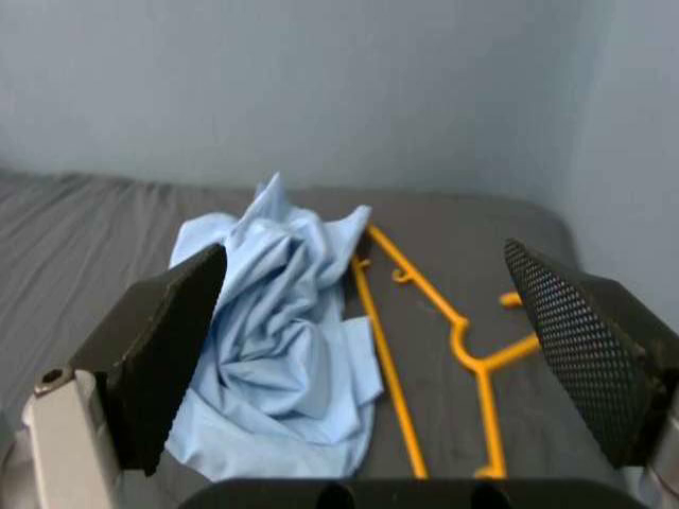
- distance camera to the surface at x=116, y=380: 69mm.
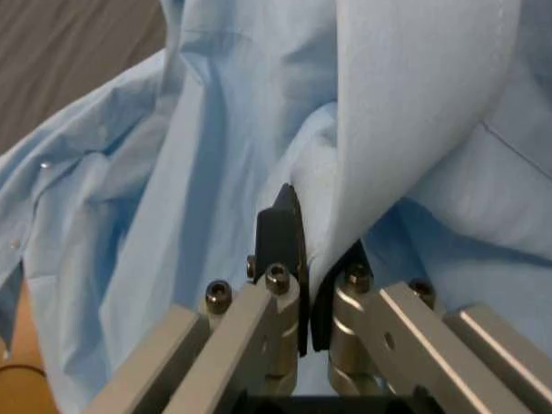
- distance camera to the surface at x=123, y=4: 454mm.
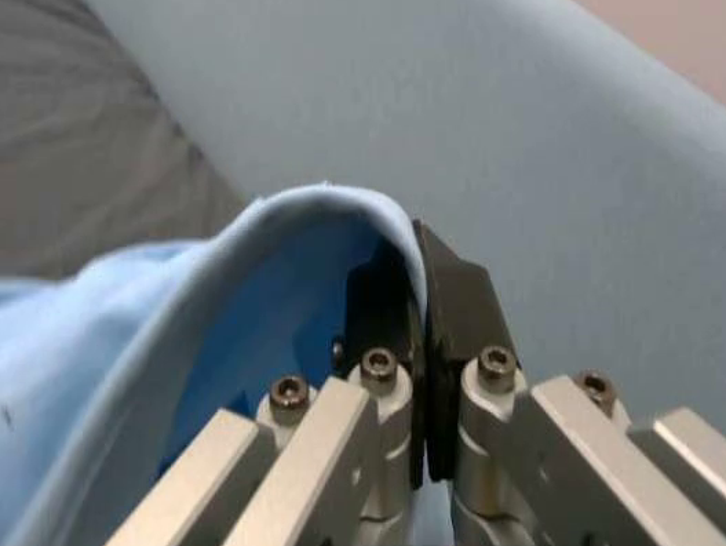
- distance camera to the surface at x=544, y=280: 477mm.
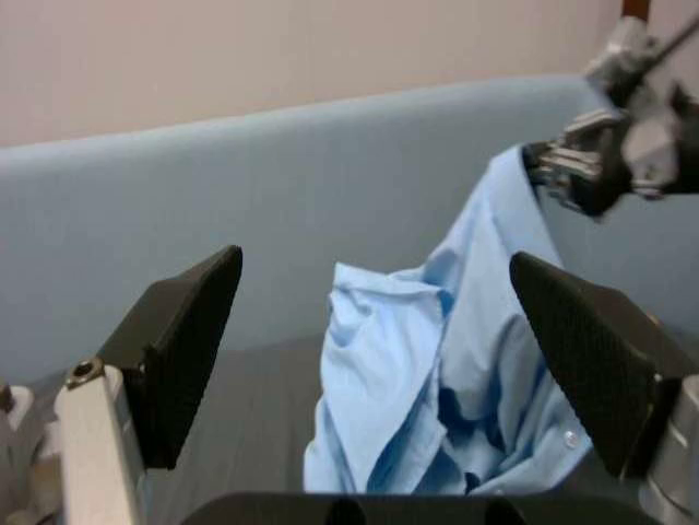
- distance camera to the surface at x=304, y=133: 738mm.
